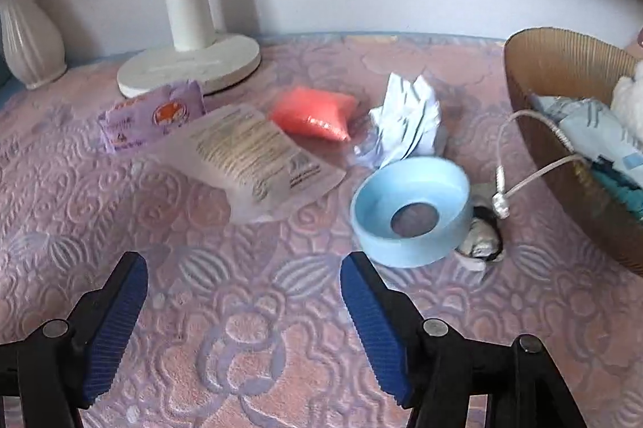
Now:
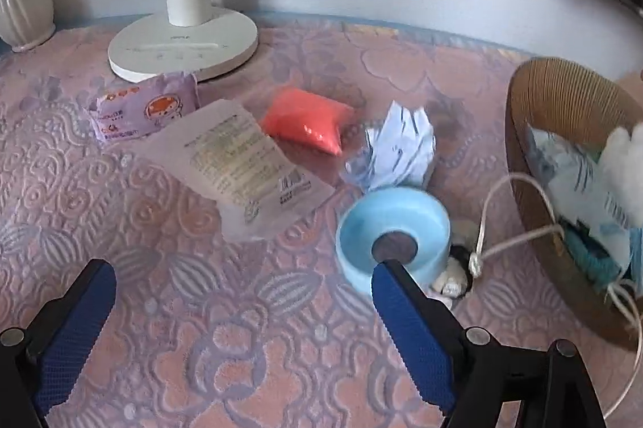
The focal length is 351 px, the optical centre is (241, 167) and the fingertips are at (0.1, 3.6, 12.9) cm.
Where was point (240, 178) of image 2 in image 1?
[246, 159]
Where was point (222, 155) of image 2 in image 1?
[227, 141]
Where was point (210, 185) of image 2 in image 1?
[216, 170]
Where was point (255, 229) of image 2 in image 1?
[265, 209]
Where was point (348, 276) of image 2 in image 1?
[370, 251]
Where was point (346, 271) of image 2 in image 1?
[367, 245]
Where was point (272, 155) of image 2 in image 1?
[278, 138]
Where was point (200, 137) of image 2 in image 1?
[205, 129]
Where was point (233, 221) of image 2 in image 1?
[241, 204]
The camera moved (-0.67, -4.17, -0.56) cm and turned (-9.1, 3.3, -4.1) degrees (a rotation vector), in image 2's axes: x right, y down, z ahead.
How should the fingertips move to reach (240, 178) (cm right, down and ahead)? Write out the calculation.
Same point in image 1: (246, 159)
Lens distortion: small
With the camera's turn undone = (246, 159) rotated by (9.1, -3.3, 4.1) degrees = (228, 102)
Parallax in y = 102 - 178 = -76 px
Pixels from centre = 102 - 167 = -65 px
Depth = (focal length * move down - pixels from centre * move ahead) / parallax = (351 * (-4.17) - (-65) * (-0.56)) / (-76) = (-1463.67 - 36.4) / (-76) = -1500.07 / (-76) = 19.7 cm
Right of the camera = (x - centre x) * depth / focal length = (240 - 241) * 19.7 / 351 = -0.1 cm
Down from the camera = (y - centre y) * depth / focal length = (178 - 167) * 19.7 / 351 = 0.6 cm
Offset = (right, down, depth) - fingertips = (-0.1, 0.6, 19.7) - (0.1, 3.6, 12.9) = (-0.2, -3.0, 6.8) cm
Would the fingertips close on that exact spot? no
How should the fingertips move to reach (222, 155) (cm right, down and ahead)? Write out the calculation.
Same point in image 1: (227, 141)
Lens distortion: small
With the camera's turn undone = (227, 141) rotated by (9.1, -3.3, 4.1) degrees = (210, 82)
Parallax in y = 82 - 155 = -73 px
Pixels from centre = 82 - 167 = -85 px
Depth = (focal length * move down - pixels from centre * move ahead) / parallax = (351 * (-4.17) - (-85) * (-0.56)) / (-73) = (-1463.67 - 47.6) / (-73) = -1511.27 / (-73) = 20.7 cm
Right of the camera = (x - centre x) * depth / focal length = (222 - 241) * 20.7 / 351 = -1.1 cm
Down from the camera = (y - centre y) * depth / focal length = (155 - 167) * 20.7 / 351 = -0.7 cm
Offset = (right, down, depth) - fingertips = (-1.1, -0.7, 20.7) - (0.1, 3.6, 12.9) = (-1.2, -4.3, 7.8) cm
Would the fingertips close on that exact spot? no
